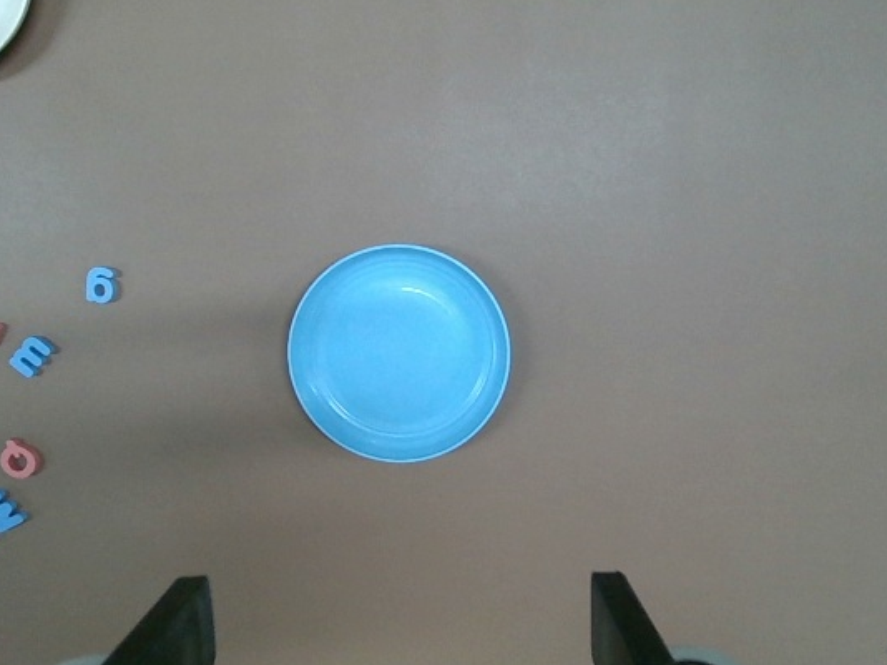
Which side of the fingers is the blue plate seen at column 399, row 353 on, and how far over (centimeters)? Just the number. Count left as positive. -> 2.7
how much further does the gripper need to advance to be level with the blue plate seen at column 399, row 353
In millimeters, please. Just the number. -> 430
